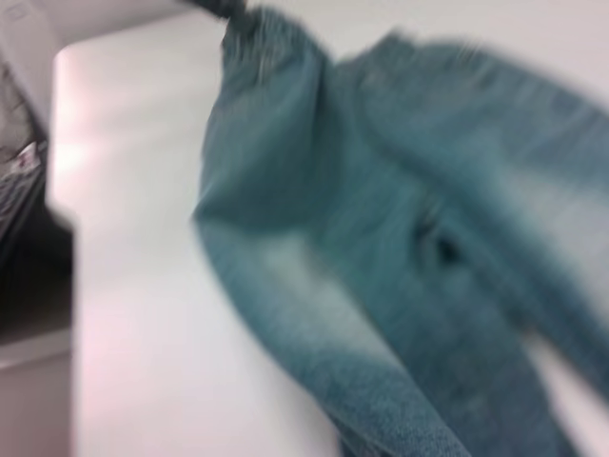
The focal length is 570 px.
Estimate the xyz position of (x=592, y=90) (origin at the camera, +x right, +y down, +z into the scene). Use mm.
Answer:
(266, -131, 550)

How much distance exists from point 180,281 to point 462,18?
1.719 ft

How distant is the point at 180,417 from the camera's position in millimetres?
323

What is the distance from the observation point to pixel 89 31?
0.87 meters

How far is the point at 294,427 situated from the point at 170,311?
0.437 feet

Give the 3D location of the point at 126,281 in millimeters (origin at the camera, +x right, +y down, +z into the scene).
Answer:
(-135, 37, 423)

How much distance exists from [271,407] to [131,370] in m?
0.10

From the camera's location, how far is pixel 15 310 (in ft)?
2.32

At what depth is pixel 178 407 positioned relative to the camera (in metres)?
0.33

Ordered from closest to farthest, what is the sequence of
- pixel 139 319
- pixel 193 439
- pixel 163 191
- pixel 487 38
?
pixel 193 439 → pixel 139 319 → pixel 163 191 → pixel 487 38

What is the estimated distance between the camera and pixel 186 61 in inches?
29.64

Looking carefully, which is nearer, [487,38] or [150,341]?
[150,341]

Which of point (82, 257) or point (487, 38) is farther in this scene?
point (487, 38)

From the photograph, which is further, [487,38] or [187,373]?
[487,38]

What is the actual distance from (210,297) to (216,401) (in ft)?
0.28

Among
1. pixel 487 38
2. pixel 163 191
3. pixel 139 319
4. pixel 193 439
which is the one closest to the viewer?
pixel 193 439

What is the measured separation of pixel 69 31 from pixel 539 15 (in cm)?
65.3

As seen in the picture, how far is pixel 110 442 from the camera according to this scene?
0.32 meters

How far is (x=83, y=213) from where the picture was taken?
1.645 feet

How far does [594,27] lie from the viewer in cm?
66.1

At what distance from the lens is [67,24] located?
2.802 ft

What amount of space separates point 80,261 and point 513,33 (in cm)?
53.4

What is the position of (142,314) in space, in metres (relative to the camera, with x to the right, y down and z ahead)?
(-0.114, 0.058, 0.393)
